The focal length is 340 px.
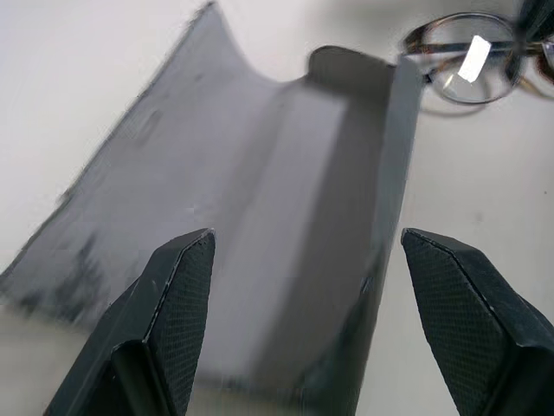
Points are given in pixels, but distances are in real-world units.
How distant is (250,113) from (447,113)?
4.25 inches

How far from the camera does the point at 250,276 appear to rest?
0.146m

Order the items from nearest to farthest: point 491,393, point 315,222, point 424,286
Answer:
1. point 491,393
2. point 424,286
3. point 315,222

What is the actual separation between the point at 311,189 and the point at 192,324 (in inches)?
4.02

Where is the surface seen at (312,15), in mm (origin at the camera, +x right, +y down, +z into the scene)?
(24, -131, 229)

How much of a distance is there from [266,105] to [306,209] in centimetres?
7.0

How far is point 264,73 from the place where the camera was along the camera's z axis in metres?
0.204

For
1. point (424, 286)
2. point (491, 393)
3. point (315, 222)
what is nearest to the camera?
point (491, 393)

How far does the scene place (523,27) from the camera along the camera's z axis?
19.2 cm

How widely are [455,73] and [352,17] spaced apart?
7.8 centimetres

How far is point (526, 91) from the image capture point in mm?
191

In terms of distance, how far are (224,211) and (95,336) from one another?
105 mm

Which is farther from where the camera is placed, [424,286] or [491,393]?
[424,286]

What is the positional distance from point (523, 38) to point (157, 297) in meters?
0.237

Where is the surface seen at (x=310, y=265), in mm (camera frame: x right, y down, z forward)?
(14, 24, 146)

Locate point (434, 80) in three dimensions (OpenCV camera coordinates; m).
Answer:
(0.092, -0.075, 0.197)

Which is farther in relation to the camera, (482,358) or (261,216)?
(261,216)

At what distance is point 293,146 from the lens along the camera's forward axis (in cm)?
17.8

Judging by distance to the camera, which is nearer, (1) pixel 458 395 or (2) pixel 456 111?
(1) pixel 458 395

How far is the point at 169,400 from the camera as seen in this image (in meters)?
0.063

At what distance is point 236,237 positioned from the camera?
15.6 centimetres

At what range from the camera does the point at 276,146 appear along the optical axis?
0.587 ft

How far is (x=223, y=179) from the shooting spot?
0.170 m
